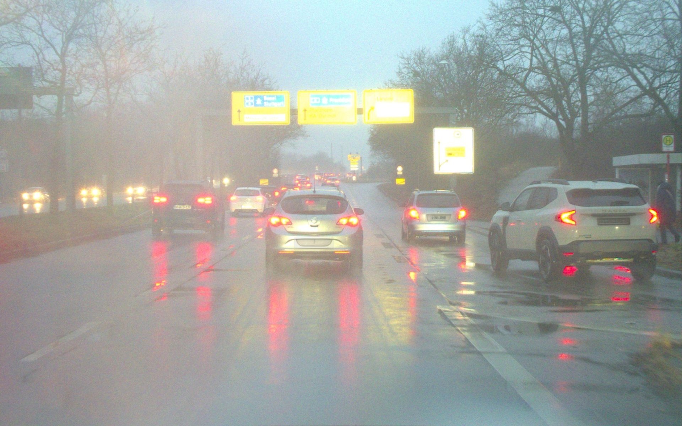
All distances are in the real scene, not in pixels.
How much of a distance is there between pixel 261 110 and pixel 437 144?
10.7 meters

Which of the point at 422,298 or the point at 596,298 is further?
the point at 422,298

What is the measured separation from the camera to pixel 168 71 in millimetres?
72002

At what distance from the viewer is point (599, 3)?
155 feet

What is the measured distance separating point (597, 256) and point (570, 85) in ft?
179

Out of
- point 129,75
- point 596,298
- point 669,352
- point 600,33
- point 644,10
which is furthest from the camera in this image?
point 129,75

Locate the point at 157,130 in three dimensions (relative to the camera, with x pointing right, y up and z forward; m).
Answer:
(-10.77, 4.65, 72.39)

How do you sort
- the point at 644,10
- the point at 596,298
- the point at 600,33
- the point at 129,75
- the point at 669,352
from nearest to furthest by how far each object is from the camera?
1. the point at 669,352
2. the point at 596,298
3. the point at 644,10
4. the point at 600,33
5. the point at 129,75

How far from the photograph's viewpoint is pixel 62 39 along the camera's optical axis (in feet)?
156

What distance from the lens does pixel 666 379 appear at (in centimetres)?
952

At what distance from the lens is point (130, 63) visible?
71548 mm

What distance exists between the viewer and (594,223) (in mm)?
18551

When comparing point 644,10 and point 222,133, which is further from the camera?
point 222,133

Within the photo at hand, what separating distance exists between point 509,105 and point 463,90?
9.52 ft

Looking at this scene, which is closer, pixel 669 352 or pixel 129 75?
pixel 669 352

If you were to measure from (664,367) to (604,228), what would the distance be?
8.75 m

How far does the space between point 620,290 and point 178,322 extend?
2195 inches

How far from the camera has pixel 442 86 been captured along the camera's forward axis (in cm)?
7274

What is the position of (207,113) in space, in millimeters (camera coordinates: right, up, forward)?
(-7822, 5615, 72542)

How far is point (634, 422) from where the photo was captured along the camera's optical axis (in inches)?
319

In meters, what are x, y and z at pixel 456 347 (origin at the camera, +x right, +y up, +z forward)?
(7.03, -8.23, 72.70)

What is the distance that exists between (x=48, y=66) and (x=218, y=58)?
91.8 ft

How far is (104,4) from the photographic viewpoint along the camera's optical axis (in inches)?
1856
